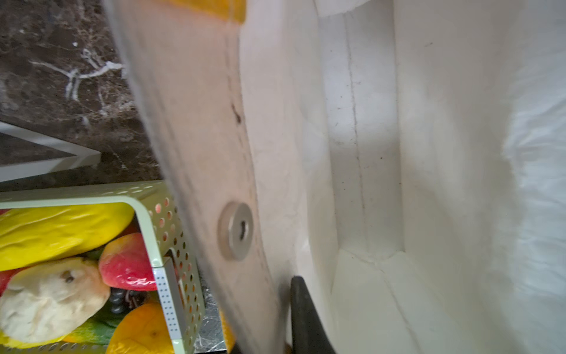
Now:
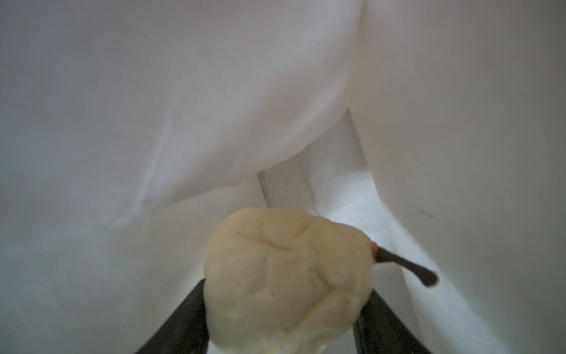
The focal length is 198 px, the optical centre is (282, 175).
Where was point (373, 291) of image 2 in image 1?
moved
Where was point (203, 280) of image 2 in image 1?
moved
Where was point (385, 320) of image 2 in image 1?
on the gripper
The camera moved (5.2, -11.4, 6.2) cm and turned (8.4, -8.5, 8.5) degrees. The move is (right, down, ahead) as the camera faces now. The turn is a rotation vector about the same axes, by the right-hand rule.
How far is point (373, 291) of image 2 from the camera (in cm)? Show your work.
Match in image 1: it moved, so can't triangulate
Depth ~ 7.9 cm
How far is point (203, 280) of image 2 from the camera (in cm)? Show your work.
Match in image 1: it moved, so can't triangulate
Depth ~ 8.7 cm
